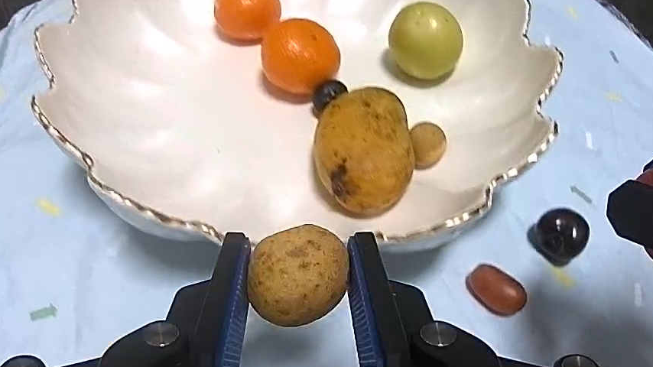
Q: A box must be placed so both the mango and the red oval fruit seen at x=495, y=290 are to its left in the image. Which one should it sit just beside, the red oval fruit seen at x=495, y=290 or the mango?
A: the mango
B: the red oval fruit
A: B
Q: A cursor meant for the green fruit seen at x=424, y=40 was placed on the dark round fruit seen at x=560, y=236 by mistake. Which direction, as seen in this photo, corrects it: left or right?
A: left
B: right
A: A
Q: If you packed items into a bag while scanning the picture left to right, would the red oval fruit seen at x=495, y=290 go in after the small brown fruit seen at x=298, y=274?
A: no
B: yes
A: B
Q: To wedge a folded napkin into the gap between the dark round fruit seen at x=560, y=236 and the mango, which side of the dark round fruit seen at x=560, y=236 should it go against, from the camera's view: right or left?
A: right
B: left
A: B
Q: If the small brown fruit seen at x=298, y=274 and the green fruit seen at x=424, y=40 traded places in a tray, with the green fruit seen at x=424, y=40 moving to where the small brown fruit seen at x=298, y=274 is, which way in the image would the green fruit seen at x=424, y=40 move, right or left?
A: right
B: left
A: B
